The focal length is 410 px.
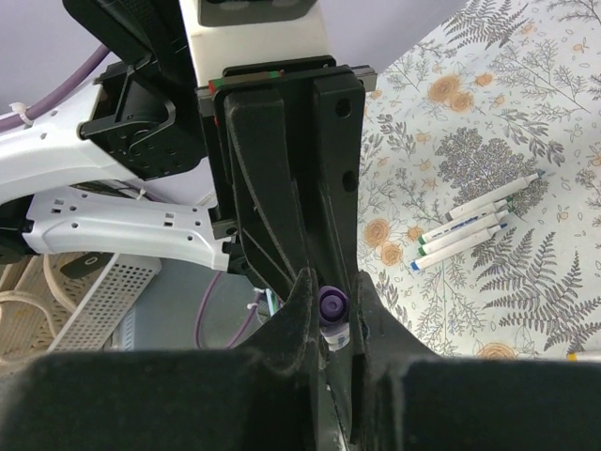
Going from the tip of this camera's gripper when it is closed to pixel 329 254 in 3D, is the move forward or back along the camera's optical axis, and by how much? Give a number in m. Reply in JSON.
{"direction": "forward", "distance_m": 0.037}

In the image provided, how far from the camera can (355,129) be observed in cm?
17.4

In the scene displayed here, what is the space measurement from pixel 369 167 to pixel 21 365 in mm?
697

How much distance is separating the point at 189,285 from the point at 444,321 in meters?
0.485

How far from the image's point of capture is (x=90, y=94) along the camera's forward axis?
0.979ft

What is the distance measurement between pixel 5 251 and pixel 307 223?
0.363 meters

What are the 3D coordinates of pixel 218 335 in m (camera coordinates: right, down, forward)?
(-0.125, 0.171, 0.641)

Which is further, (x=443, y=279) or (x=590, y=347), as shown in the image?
(x=443, y=279)

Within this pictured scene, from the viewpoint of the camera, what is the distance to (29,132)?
31.3 centimetres

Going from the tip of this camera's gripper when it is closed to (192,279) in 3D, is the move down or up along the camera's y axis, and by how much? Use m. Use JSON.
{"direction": "down", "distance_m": 0.078}

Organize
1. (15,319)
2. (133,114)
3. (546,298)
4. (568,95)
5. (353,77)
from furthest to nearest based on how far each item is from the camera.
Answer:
(15,319) > (568,95) > (546,298) > (133,114) > (353,77)

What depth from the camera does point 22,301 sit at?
706 mm

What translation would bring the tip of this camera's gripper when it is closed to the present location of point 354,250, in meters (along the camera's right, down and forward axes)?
(0.012, -0.008, 0.037)

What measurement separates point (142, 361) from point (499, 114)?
52.0 cm

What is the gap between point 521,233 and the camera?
0.396 m

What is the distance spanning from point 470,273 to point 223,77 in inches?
13.51

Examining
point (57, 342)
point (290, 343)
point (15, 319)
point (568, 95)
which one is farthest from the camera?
point (57, 342)

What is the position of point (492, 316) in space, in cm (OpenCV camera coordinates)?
(19.0, 9.0, 38.4)

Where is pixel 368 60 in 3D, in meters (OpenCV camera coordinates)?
(0.115, -0.275, 0.674)

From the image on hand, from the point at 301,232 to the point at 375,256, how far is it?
0.342m

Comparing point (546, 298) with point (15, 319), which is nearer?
point (546, 298)

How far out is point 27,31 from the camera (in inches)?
21.69

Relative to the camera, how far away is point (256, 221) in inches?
7.89

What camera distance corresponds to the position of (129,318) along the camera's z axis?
842 millimetres

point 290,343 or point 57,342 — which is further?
point 57,342

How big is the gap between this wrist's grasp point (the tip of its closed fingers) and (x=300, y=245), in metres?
0.035

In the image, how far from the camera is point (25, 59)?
22.63 inches
